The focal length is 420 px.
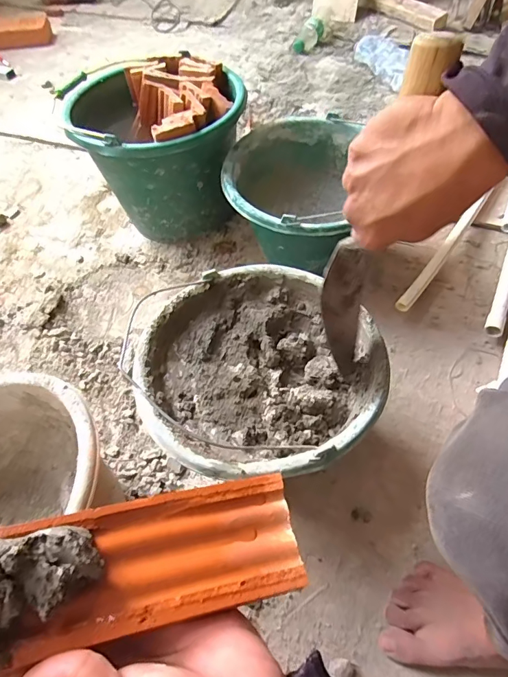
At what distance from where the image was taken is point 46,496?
0.519 meters

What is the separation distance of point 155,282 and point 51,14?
148.8cm

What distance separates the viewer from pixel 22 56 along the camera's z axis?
4.462 ft

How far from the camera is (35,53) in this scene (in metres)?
1.370

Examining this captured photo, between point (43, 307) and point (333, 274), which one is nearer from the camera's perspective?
point (333, 274)

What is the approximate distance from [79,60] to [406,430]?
4.707ft

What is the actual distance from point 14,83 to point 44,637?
1514 mm

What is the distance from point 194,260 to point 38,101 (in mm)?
810

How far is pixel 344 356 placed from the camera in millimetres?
439

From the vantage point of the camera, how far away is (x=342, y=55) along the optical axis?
1272 millimetres

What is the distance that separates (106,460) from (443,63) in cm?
56.7

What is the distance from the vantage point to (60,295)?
0.749 m

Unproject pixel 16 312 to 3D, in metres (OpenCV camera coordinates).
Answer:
(-0.424, -0.046, 0.750)

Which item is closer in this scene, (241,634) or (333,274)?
(241,634)

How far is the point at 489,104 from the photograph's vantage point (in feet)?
0.729

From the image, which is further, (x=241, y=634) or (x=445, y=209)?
(x=445, y=209)

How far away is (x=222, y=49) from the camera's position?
1.337 metres

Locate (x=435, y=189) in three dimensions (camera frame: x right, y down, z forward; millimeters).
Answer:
(111, -91, 257)

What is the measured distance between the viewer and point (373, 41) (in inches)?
45.02

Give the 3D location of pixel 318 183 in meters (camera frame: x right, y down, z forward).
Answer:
(0.113, -0.272, 0.736)

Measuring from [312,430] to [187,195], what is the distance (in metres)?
0.475

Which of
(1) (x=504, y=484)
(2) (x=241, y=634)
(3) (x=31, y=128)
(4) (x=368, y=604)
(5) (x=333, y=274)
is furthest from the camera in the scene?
(3) (x=31, y=128)

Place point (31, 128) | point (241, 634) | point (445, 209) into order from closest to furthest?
1. point (241, 634)
2. point (445, 209)
3. point (31, 128)
